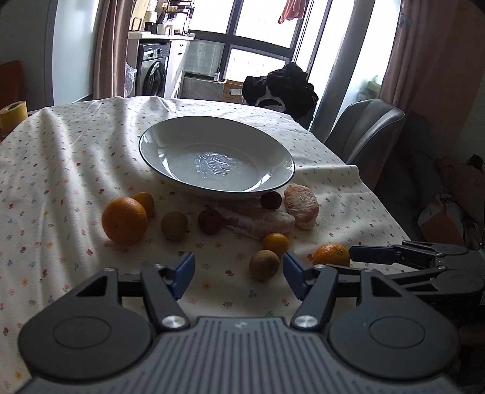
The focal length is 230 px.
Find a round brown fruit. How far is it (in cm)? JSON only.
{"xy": [209, 220], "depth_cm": 21.8}
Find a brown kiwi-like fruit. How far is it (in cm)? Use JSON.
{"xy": [265, 262], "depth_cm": 18.7}
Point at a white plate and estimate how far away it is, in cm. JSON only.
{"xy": [208, 156], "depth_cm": 32.5}
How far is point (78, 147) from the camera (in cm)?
28.5
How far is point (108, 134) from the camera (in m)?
0.330
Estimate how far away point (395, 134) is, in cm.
103.7
